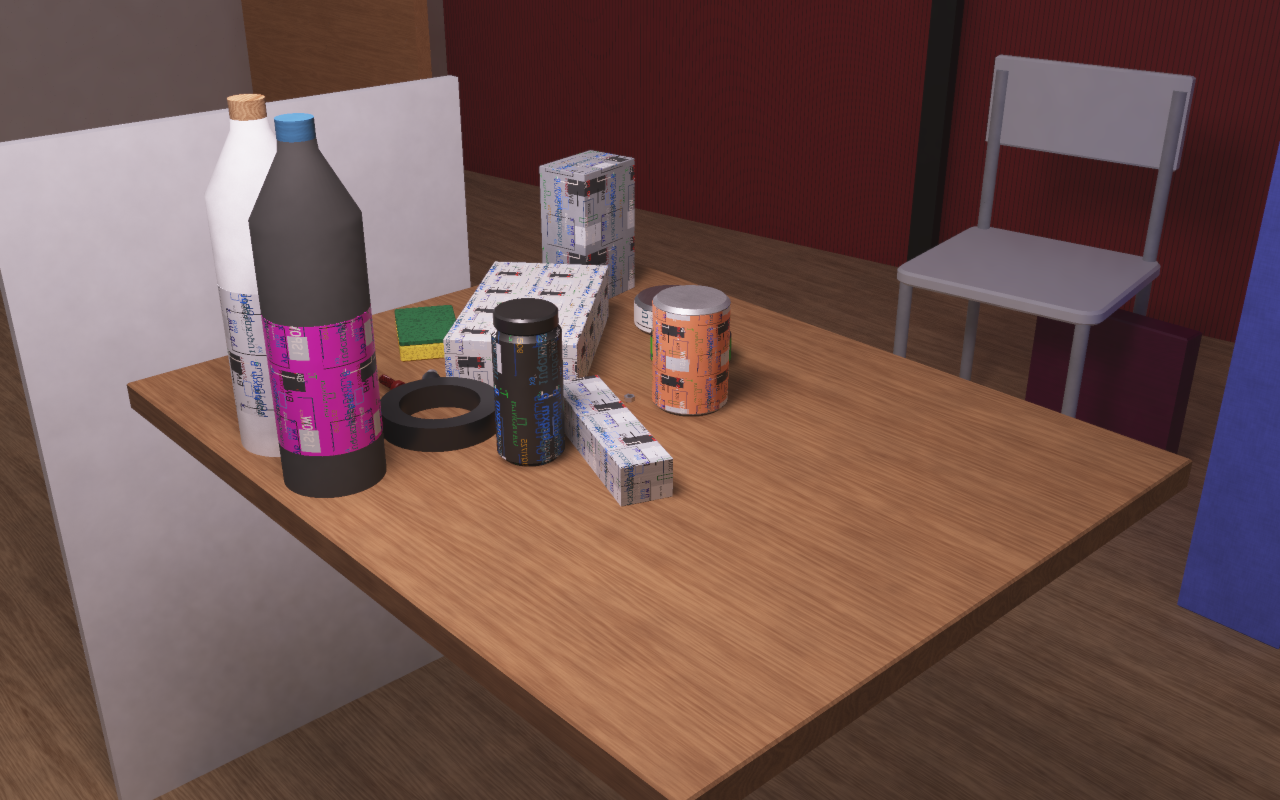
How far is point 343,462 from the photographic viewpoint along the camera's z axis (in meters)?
1.032

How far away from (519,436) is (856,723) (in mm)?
1132

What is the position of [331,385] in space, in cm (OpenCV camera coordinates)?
(-25.0, -1.2, 100.1)

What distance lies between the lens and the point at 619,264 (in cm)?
147.6

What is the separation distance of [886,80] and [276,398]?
317.3 centimetres

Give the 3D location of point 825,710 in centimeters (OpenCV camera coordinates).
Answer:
(12.0, 20.0, 79.6)

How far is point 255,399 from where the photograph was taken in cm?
108.7

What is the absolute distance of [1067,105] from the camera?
2.664 m

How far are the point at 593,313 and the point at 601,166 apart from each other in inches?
8.23

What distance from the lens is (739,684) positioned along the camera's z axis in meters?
0.817

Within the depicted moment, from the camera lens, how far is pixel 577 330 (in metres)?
1.221

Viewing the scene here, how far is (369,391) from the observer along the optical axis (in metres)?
1.030

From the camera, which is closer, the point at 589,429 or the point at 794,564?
the point at 794,564

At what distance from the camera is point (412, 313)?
1.367m

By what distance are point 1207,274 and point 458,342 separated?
285.5 centimetres

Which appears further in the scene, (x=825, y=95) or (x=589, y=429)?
(x=825, y=95)

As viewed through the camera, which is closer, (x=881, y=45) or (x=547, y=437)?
(x=547, y=437)
